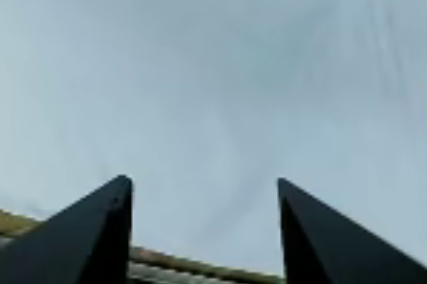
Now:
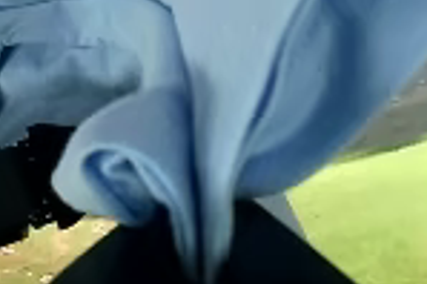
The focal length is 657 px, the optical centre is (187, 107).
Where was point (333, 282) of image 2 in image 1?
on the gripper
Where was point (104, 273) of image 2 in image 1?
on the gripper
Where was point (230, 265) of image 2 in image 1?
on the gripper
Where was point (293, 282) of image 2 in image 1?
on the gripper
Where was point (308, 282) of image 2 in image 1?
on the gripper
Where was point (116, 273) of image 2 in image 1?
on the gripper
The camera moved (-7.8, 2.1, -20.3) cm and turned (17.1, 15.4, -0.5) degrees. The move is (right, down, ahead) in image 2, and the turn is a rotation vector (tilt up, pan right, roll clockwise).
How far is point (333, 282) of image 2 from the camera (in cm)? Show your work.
Match in image 1: it moves with the camera, so can't triangulate
Depth by eye ≈ 10.8 cm
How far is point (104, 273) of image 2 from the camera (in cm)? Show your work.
Match in image 1: it moves with the camera, so can't triangulate
Depth by eye ≈ 11.0 cm
